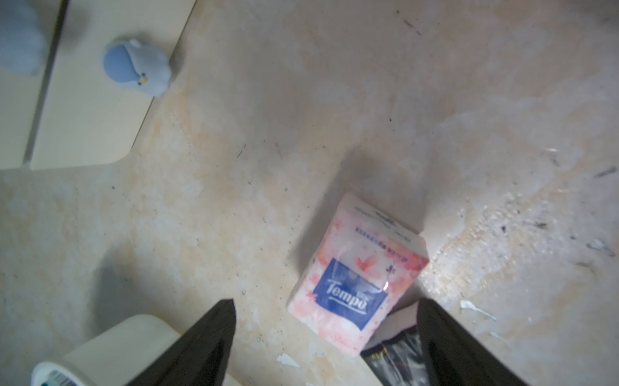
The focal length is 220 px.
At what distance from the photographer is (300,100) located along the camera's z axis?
135mm

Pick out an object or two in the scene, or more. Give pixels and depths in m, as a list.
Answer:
- pink blossom packet (359, 277): 0.115 m
- shiny black packet (396, 361): 0.123 m

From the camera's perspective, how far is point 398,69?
0.115m

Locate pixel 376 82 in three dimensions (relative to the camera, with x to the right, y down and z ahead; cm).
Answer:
(3.8, -5.8, 12.0)

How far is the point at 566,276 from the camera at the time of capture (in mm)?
109

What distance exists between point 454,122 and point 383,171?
43mm

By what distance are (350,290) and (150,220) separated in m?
0.185

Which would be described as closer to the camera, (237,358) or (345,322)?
(345,322)

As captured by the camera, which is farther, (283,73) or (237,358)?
(237,358)

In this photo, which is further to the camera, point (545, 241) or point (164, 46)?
point (164, 46)

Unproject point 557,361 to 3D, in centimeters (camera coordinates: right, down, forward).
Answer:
(13.9, 8.8, 11.8)

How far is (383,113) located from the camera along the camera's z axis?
4.80 inches

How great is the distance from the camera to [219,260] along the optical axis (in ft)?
0.601

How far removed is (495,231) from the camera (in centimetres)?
11.5

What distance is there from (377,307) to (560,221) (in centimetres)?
10.1

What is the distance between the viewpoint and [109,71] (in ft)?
0.407

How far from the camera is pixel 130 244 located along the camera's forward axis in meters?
0.215

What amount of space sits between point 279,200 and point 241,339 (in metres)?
0.126
